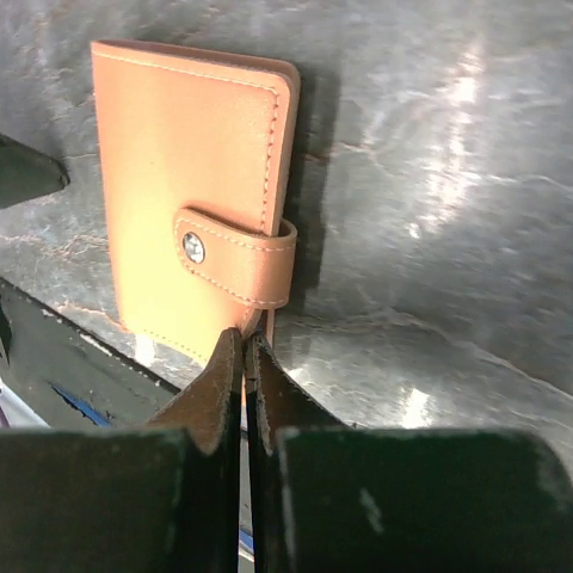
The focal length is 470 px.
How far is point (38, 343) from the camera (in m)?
0.322
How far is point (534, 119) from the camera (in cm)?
8.8
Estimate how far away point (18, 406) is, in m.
0.417
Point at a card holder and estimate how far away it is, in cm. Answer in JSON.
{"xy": [196, 124], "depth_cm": 12.7}
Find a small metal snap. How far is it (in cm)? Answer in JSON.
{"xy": [193, 245], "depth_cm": 14.4}
